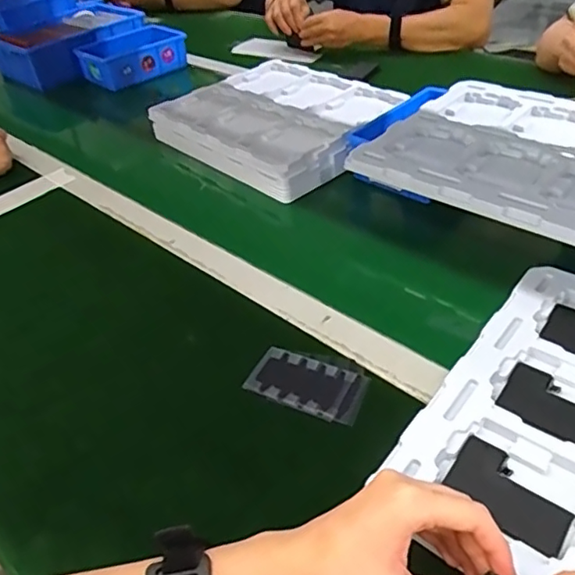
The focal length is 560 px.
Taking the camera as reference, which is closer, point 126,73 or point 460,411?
point 460,411

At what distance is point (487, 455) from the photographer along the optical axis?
0.408 metres

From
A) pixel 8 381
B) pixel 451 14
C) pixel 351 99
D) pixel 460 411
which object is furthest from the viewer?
pixel 451 14

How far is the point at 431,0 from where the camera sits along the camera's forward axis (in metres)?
1.180

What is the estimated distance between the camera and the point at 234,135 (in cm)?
80.7

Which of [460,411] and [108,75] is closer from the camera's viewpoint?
[460,411]

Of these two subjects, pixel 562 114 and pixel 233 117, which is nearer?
pixel 562 114

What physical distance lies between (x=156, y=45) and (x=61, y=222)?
0.635 meters

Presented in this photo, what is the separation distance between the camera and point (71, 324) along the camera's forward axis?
56.3 centimetres

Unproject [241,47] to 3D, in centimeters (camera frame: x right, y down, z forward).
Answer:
(-10.5, -55.1, 128.0)

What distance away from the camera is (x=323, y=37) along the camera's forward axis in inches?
44.50

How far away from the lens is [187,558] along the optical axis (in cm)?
30.9

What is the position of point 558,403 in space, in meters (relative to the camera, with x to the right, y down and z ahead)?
(0.210, 0.090, 0.438)

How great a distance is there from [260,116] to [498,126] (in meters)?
0.352

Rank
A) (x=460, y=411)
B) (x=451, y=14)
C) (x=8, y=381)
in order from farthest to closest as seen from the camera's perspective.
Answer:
(x=451, y=14) → (x=8, y=381) → (x=460, y=411)

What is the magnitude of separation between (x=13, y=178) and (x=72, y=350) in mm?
456

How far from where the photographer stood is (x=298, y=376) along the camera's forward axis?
1.608ft

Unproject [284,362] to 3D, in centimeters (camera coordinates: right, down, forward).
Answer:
(-0.2, 6.8, 50.5)

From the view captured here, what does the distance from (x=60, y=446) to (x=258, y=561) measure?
0.758ft

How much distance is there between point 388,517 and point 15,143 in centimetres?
96.7

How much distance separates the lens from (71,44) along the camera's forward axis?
1308 millimetres

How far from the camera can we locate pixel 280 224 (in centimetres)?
77.0

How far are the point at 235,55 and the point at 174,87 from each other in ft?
0.528
